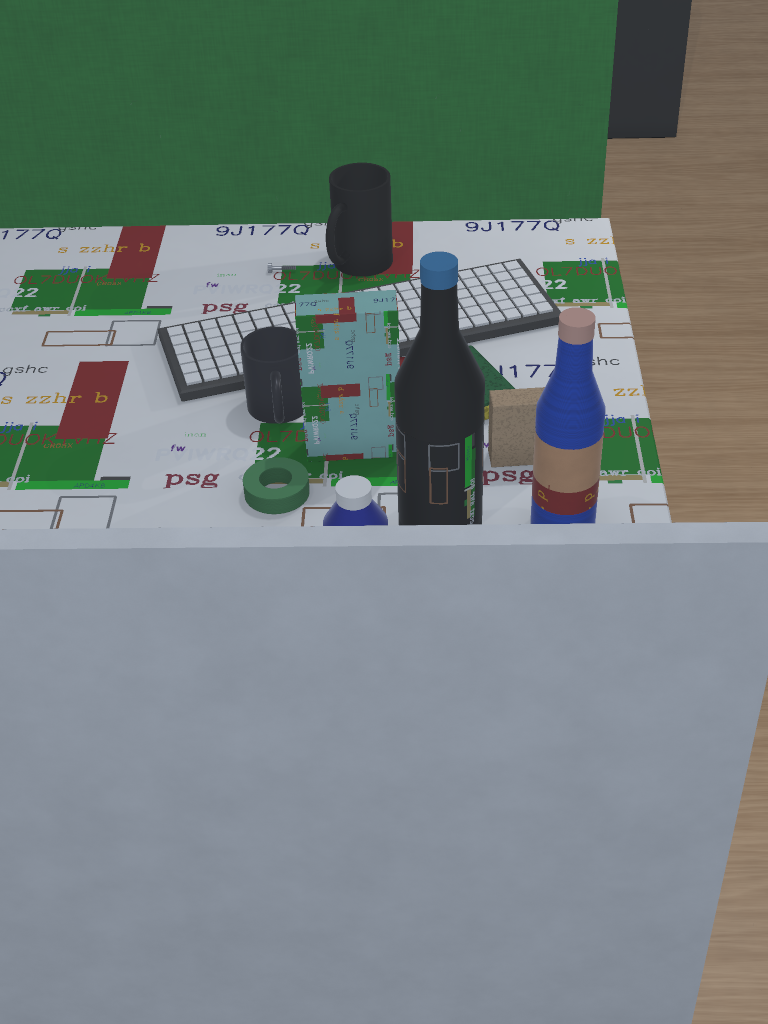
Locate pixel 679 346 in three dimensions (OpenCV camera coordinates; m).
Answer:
(0.585, -0.327, 2.774)

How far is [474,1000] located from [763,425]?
1558 millimetres

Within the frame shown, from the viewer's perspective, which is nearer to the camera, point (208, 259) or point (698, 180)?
point (208, 259)

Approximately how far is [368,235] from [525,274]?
0.614 ft

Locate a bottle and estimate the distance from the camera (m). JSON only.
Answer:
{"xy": [439, 410], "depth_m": 1.148}

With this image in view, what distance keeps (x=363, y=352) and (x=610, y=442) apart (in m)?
0.275

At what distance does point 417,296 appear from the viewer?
5.215 ft

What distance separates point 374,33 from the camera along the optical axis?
175.1 cm

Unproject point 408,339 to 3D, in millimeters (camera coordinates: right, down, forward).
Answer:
(27, -188, 1530)

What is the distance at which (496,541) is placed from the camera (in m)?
0.911

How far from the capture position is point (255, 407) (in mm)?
1441

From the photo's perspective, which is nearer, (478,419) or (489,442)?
(478,419)

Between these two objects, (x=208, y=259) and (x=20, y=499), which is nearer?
(x=20, y=499)

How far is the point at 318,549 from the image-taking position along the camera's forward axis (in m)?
0.914

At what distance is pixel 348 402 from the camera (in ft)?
4.428

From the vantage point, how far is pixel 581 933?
120.0 centimetres

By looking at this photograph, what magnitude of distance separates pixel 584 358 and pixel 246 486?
35.9 cm

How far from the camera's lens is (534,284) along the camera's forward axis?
160.7 centimetres
